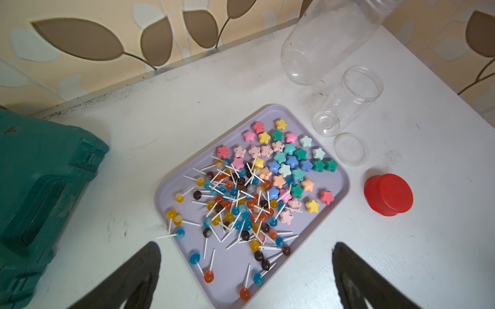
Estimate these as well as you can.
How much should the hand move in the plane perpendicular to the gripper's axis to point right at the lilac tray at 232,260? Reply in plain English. 23 millimetres to the left and 177 millimetres down to line up with the lilac tray.
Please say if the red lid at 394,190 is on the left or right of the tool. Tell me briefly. Looks like right.
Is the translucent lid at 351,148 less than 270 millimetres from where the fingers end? Nope
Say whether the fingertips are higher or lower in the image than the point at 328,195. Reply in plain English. The fingertips are lower in the image.
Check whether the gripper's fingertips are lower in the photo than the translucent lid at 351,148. Yep.
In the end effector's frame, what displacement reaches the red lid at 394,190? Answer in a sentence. The fingertips will meet the red lid at 394,190 after a gripper-frame move of 260 millimetres to the right, 104 millimetres down and 182 millimetres forward.
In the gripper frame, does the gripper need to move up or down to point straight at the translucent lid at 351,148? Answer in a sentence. In the gripper's own frame, pointing straight at the translucent lid at 351,148 requires the gripper to move down.
